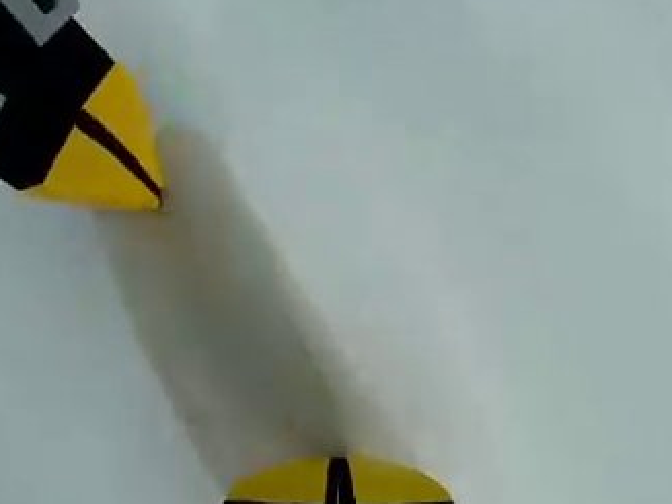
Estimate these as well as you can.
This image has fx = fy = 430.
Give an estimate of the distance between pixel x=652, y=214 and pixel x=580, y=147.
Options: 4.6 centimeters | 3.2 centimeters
4.6 centimeters
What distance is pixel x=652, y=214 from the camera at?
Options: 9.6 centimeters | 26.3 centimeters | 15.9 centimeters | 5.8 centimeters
15.9 centimeters
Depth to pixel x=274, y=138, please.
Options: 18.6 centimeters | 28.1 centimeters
18.6 centimeters
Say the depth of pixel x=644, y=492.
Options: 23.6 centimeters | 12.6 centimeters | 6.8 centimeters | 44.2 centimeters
12.6 centimeters
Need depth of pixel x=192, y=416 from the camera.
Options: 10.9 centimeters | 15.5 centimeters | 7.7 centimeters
15.5 centimeters
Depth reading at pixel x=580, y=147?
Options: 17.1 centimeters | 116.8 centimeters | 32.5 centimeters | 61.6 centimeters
17.1 centimeters
